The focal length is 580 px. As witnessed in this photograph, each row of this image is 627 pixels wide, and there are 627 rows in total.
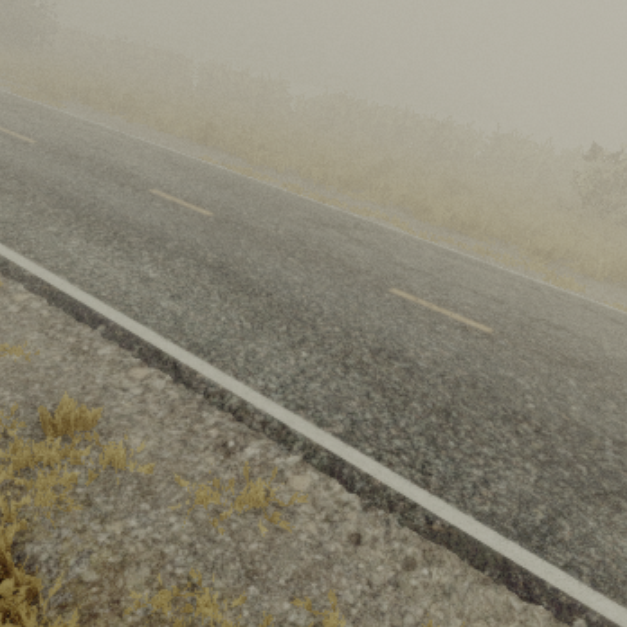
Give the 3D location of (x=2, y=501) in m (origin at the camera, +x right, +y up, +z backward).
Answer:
(-2.04, -1.22, -3.67)

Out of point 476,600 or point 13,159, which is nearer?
point 476,600

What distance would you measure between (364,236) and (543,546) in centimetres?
707

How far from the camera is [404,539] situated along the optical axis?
14.7ft

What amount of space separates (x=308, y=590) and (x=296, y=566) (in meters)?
0.19

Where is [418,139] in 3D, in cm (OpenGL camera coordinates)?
(444, 750, -2483)

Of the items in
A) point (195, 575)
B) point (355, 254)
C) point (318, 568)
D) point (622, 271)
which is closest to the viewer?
point (195, 575)

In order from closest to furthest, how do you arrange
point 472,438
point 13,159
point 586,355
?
point 472,438 → point 586,355 → point 13,159

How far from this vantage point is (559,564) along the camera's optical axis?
444 centimetres

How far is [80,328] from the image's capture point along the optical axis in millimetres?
6079

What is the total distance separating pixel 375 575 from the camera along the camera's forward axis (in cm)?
414

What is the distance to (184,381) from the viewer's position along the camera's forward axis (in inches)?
220

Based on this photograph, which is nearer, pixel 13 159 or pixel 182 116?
pixel 13 159

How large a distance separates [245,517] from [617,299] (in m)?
9.70

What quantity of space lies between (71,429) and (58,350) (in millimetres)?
1350

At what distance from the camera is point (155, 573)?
146 inches

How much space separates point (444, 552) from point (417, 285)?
16.4 feet

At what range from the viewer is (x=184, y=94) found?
2493 centimetres

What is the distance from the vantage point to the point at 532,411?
6.22 m

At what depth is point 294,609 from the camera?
374cm

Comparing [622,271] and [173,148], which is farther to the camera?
[173,148]

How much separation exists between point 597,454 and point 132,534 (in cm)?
434

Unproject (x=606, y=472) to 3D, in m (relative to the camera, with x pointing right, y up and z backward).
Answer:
(2.65, -1.44, -5.54)
